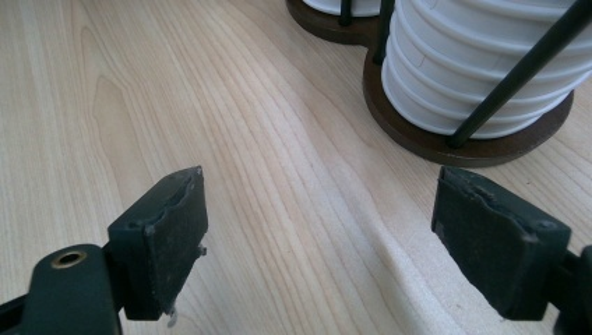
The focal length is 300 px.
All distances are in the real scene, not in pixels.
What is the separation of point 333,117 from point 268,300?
0.105 meters

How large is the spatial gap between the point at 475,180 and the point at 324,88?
0.121 meters

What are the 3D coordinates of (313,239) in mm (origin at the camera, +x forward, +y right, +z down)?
(152, 9, 36)

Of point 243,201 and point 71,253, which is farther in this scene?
point 243,201

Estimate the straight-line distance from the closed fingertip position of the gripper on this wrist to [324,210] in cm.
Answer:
4.8

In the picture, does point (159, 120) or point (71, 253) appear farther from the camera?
point (159, 120)

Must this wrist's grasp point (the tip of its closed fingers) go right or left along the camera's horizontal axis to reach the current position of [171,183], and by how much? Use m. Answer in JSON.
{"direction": "left", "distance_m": 0.043}

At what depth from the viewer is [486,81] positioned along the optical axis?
4.44 inches

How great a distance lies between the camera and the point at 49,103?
8.26 inches

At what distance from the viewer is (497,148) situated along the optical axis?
5.85 inches

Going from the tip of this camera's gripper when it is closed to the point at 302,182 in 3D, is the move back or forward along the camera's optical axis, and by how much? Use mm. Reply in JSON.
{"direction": "forward", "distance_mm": 53}

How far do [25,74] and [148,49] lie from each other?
95 millimetres

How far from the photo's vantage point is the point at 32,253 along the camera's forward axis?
0.546ft

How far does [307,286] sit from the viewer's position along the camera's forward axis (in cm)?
14.3

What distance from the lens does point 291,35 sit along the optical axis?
210 mm

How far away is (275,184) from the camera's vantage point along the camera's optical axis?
166 millimetres

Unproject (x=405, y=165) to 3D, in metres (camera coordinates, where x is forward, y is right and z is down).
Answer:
(0.162, 0.059, -0.001)

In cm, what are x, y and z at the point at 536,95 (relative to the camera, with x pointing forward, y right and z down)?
(11.9, 9.5, -2.8)

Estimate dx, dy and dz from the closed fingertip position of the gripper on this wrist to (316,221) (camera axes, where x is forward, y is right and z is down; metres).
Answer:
(0.043, 0.002, 0.021)

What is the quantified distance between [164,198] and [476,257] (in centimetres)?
8.0

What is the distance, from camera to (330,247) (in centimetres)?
14.9

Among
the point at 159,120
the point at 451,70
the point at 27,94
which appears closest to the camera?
the point at 451,70

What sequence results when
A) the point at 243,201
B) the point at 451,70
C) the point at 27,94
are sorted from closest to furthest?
the point at 451,70 → the point at 243,201 → the point at 27,94

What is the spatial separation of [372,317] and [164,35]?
22.9 centimetres

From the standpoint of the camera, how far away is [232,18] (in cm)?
22.3

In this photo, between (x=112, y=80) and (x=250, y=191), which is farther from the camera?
(x=112, y=80)
